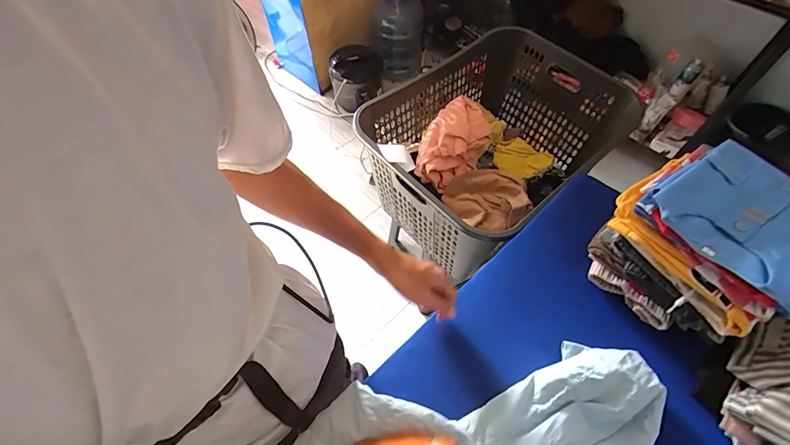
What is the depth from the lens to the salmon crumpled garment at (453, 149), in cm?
91.2
